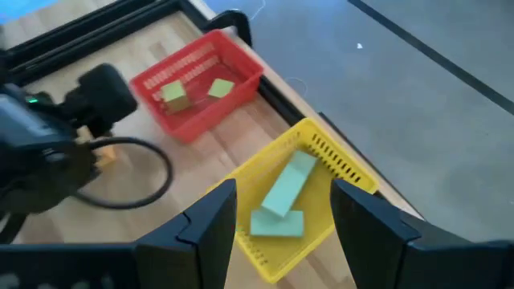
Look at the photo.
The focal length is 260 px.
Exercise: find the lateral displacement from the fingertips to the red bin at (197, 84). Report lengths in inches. left: 4.4
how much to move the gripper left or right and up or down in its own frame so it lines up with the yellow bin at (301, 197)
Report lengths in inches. right: 1.5; down: 4.7
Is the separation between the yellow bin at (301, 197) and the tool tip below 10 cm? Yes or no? no
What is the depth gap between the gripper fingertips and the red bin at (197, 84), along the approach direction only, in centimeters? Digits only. 31.6
